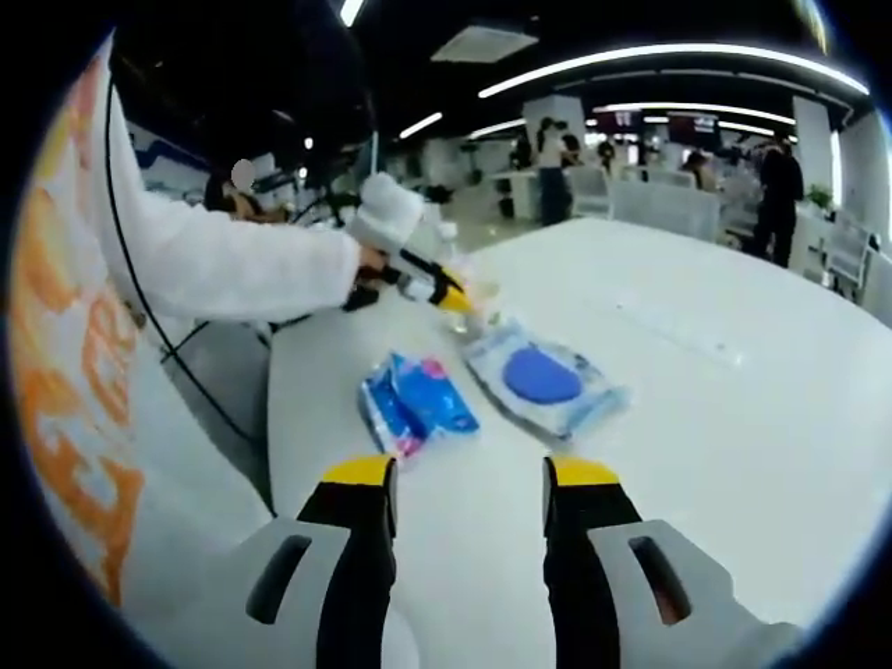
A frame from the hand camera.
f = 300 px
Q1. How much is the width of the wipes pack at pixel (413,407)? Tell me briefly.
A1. Somewhere near 4.3 in.

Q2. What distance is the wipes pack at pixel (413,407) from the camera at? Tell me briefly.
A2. That's 12.3 in.

